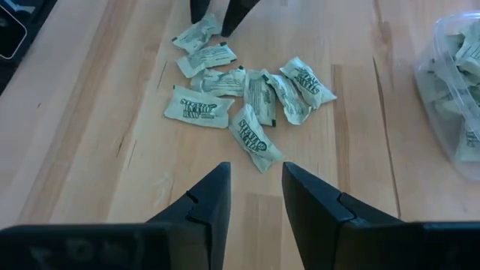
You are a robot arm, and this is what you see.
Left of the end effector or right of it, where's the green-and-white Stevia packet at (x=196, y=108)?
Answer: Left, no doubt.
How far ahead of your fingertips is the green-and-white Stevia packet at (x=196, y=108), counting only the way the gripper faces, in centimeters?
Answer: Close to 11.2 cm.
